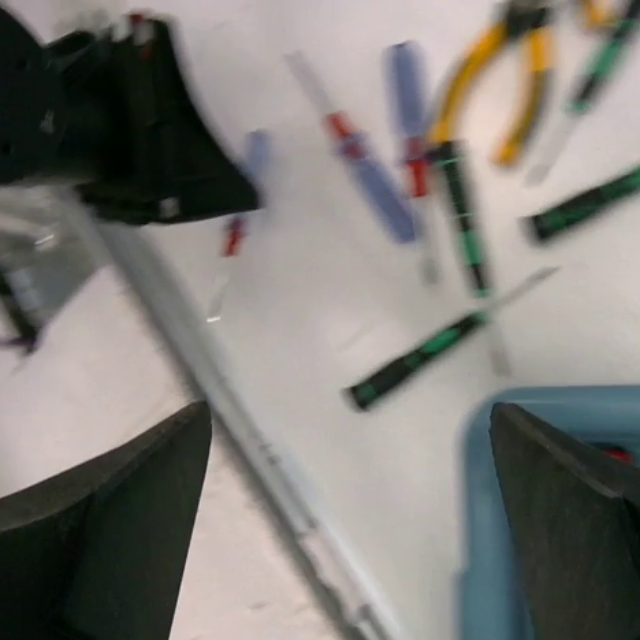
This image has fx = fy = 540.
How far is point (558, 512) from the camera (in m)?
0.099
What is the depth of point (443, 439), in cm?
33.0
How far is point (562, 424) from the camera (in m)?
0.221
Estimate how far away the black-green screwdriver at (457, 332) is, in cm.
32.4
